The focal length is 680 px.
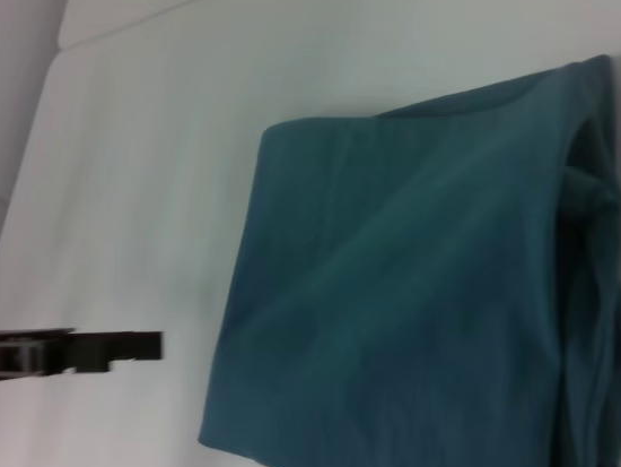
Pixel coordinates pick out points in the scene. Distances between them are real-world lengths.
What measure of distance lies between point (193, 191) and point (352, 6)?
205mm

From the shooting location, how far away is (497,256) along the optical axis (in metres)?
0.348

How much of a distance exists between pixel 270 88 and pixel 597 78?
10.76 inches

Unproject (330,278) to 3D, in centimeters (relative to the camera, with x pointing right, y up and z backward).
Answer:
(1.2, -2.8, -42.4)

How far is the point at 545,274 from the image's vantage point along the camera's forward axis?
0.325m

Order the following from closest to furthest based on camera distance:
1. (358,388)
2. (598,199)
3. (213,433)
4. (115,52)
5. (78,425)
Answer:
(598,199)
(358,388)
(213,433)
(78,425)
(115,52)

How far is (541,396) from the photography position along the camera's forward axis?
0.313m

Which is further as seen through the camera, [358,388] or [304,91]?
[304,91]

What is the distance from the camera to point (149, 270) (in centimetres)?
60.5

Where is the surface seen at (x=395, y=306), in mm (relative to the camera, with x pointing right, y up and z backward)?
(47, -41, -381)

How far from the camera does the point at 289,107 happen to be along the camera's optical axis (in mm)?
518

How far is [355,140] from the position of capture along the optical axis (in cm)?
44.4

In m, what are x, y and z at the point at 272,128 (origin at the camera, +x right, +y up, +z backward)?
(-0.029, 0.080, -0.518)

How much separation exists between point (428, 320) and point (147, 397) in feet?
0.926

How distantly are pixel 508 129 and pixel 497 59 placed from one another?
53 millimetres

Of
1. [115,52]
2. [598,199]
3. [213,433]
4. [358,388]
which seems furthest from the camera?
[115,52]

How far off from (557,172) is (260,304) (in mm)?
218

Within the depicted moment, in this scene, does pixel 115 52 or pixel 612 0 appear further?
pixel 115 52

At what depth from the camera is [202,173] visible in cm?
58.3

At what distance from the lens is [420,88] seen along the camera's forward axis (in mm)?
426

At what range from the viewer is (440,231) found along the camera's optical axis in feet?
1.231

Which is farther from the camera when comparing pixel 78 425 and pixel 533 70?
pixel 78 425

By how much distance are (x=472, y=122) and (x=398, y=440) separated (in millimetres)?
176
